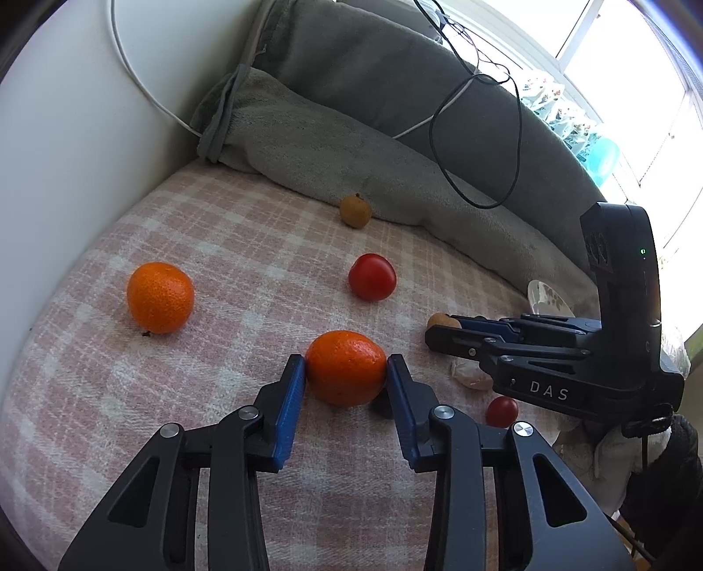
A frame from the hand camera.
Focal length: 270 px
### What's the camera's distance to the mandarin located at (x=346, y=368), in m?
That's 0.109 m.

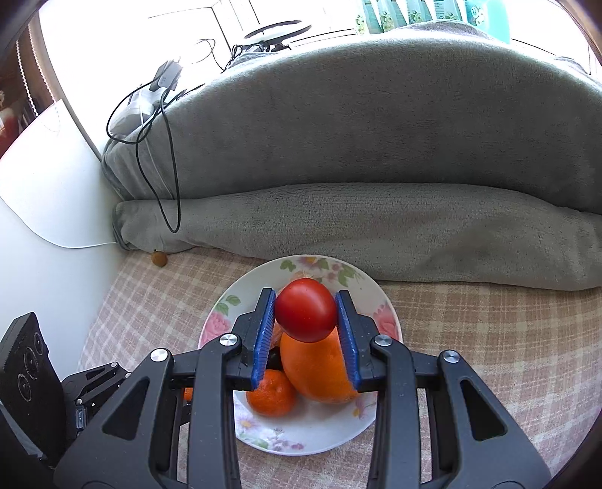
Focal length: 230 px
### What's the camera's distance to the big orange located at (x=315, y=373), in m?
That's 0.121 m.

